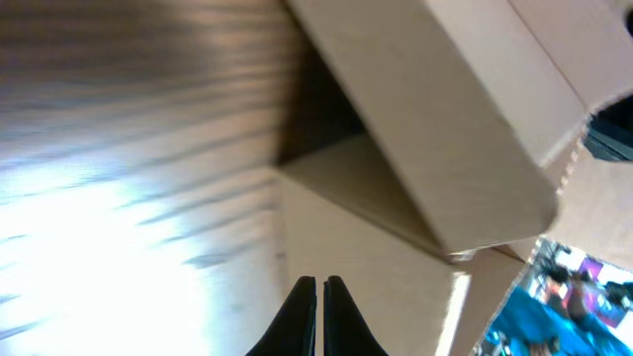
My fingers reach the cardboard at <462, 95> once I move 4.8 centimetres right, 5.0 centimetres up and 3.6 centimetres forward.
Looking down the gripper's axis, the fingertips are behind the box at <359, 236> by 4.8 centimetres.
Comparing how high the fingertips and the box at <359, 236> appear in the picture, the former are lower.
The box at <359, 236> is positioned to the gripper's right.
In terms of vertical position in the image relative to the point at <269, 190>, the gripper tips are further down.
